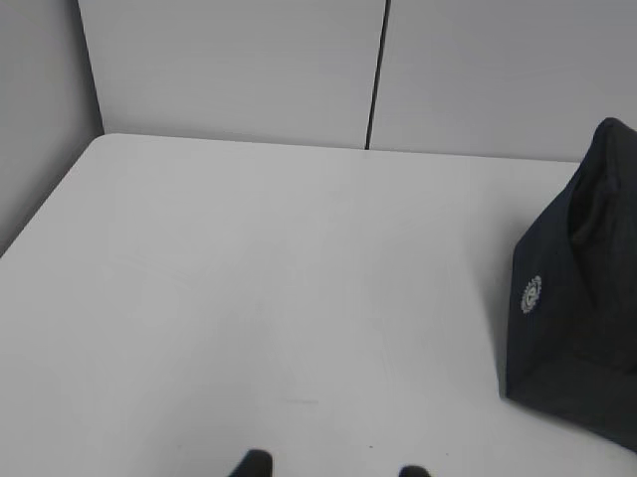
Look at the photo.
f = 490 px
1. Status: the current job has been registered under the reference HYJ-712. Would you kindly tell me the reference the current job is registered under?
The current job is registered under the reference HYJ-712.
2. Which is the more faraway one, the small white round logo near (x=532, y=294) or the spot at pixel (x=633, y=219)?
The small white round logo near (x=532, y=294)
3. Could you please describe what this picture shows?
A dark fabric item, possibly a bag, sits at the right side of a mostly empty white surface with pale grey panels behind it, and two dark gripper tips show at the bottom edge.
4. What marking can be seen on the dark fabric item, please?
A small round whitish emblem
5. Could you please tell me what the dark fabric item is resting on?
A white tabletop
6. Depth check: is the spot at pixel (x=262, y=239) in front of the spot at pixel (x=328, y=405) from the camera's point of view?
No
7. What's the depth of the spot at pixel (x=470, y=288) in this frame? [metres] Round it.
0.44 metres
